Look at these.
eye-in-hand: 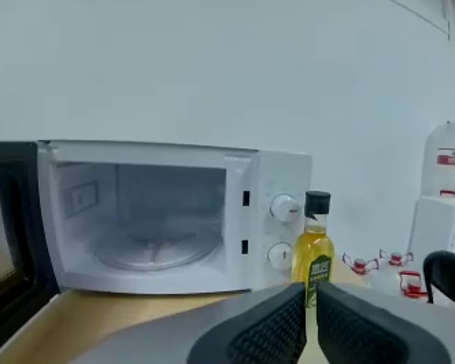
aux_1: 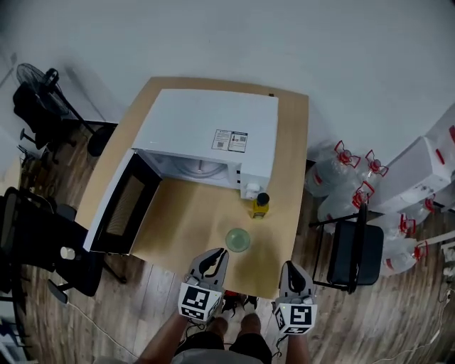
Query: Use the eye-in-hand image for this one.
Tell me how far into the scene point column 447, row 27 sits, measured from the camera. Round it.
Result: 74 cm.
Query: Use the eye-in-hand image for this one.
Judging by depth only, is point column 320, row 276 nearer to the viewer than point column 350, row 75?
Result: Yep.
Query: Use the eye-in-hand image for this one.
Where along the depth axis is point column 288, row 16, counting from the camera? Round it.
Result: It's roughly 84 cm from the lens.
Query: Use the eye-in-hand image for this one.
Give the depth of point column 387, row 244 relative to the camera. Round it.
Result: The camera is 96 cm from point column 387, row 244.
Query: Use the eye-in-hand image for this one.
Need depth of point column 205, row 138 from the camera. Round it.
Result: Somewhere near 93 cm.
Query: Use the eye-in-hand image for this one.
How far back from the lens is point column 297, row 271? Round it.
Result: About 25 cm from the camera.
